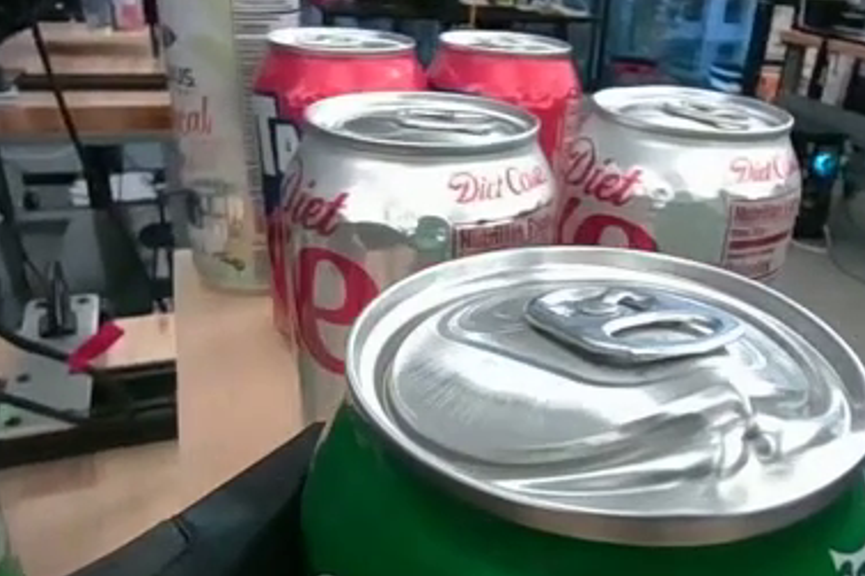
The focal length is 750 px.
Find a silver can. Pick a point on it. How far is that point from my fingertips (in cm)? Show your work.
Where the fingertips would meet: at (596, 462), depth ≈ 10.9 cm
Silver can: at (678, 175), depth ≈ 18.4 cm
Forward = object depth - fingertip depth = 18.4 - 10.9 = 7.5 cm
Right of the fingertips ≈ 2.7 cm
Down from the fingertips ≈ -5.8 cm
Total distance = sqrt(forward^2 + right^2 + down^2) = sqrt(7.5^2 + 2.7^2 + (-5.8)^2) = 9.9 cm
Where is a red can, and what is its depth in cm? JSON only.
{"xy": [322, 65], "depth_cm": 25.8}
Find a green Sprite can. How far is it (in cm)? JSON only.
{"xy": [602, 531], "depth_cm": 5.8}
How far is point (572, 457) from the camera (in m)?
0.062
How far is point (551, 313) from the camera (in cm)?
8.1
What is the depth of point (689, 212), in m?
0.185
